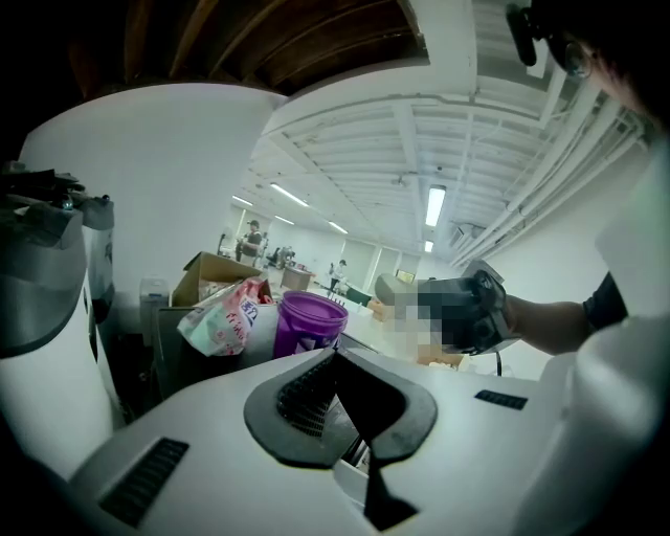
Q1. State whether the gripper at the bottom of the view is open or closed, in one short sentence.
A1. The gripper is open.

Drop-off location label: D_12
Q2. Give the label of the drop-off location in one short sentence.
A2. The drop-off location label is D_12.

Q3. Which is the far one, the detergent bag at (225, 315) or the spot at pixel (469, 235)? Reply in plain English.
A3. the spot at pixel (469, 235)

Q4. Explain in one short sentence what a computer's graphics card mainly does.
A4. A graphics card mainly processes and renders images for display on a screen.

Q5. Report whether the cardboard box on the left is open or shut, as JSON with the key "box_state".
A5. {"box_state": "open"}

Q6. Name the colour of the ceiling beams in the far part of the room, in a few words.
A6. White.

